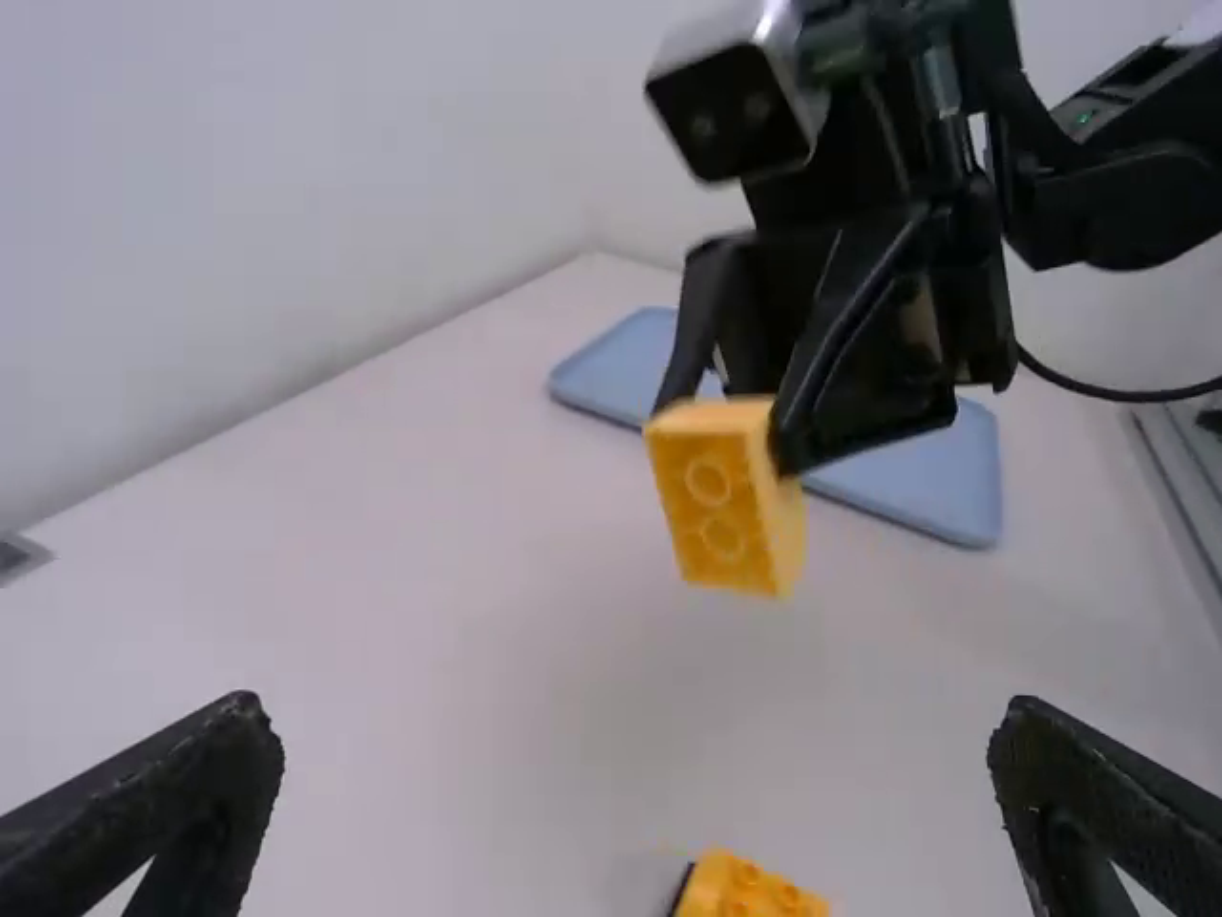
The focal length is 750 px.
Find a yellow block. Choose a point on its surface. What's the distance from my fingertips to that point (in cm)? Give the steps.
Where the fingertips would meet: at (631, 736), depth ≈ 9.5 cm
Yellow block: at (726, 497), depth ≈ 17.9 cm
Forward = object depth - fingertip depth = 17.9 - 9.5 = 8.4 cm
Right of the fingertips ≈ 2.3 cm
Down from the fingertips ≈ -2.7 cm
Distance = sqrt(forward^2 + right^2 + down^2) = sqrt(8.4^2 + 2.3^2 + (-2.7)^2) = 9.1 cm
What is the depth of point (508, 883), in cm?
28.5
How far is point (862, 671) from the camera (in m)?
0.418
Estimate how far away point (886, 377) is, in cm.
21.8
